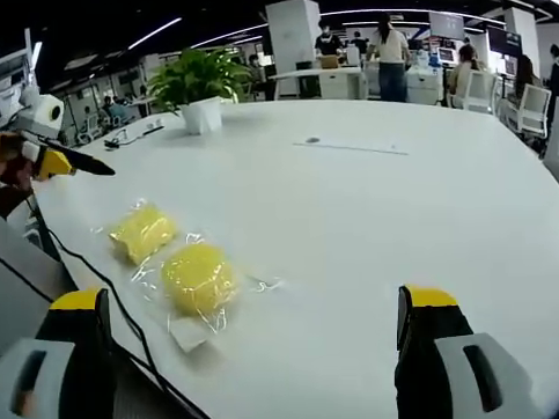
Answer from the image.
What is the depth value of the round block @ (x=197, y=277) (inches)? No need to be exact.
9 in
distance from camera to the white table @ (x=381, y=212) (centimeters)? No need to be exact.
34 cm
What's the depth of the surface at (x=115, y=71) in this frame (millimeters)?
4551 mm
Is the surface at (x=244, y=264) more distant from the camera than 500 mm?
nope
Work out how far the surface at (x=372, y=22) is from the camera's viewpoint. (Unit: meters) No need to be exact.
4.75 m
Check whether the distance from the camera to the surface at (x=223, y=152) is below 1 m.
yep
